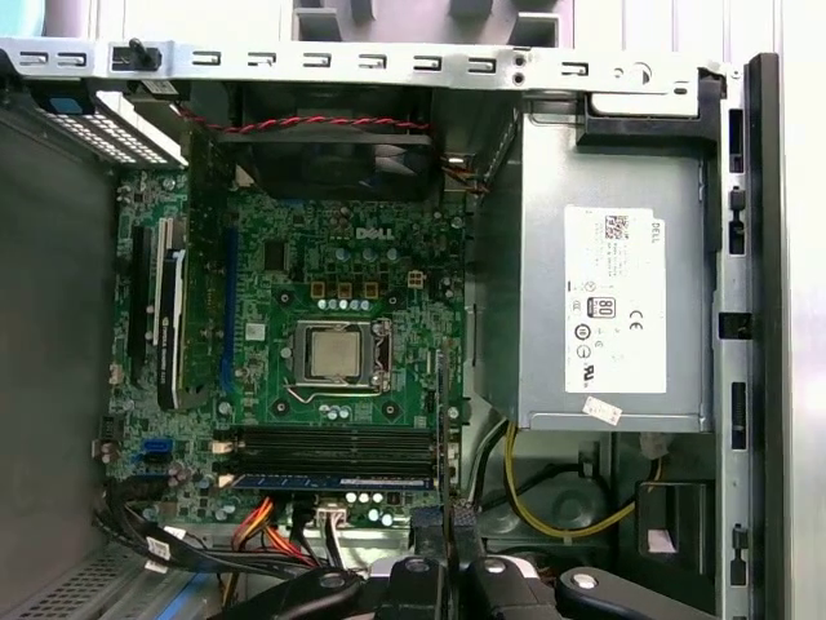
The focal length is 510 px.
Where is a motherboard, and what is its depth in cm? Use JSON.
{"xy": [288, 345], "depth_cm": 35.0}
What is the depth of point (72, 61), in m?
0.20
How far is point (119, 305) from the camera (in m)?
0.35
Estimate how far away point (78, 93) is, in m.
0.22
